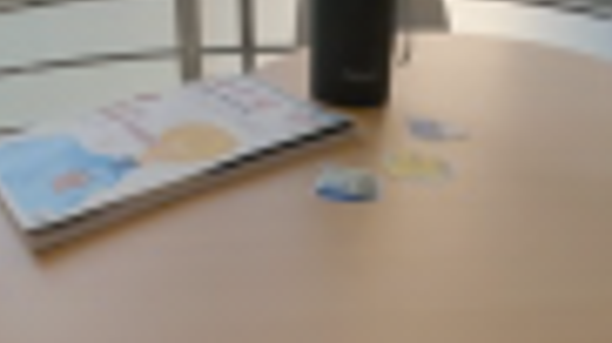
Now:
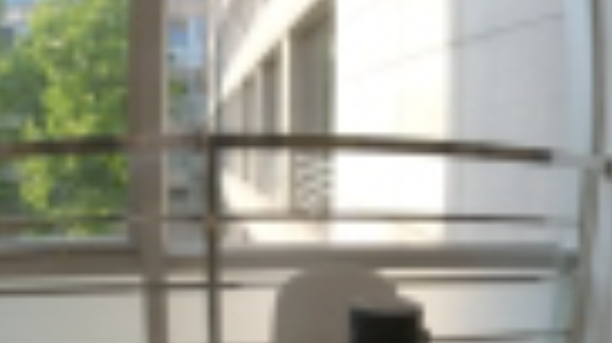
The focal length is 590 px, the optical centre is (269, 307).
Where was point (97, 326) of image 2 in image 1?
[128, 28]
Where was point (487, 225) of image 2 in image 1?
out of view
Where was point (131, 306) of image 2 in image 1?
[162, 5]
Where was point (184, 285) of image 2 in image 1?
out of view
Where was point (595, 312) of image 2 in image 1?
out of view
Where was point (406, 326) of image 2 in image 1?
out of view
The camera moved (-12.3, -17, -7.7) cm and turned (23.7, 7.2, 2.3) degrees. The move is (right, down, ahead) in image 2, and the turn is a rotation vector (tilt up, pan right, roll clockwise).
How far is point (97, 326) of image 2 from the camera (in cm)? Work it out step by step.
Match in image 1: (128, 28)
Lens distortion: too large to triangulate
Depth ≈ 181.6 cm
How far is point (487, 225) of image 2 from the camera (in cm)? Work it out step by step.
Match in image 1: out of view, so can't triangulate
Depth ≈ 200.3 cm
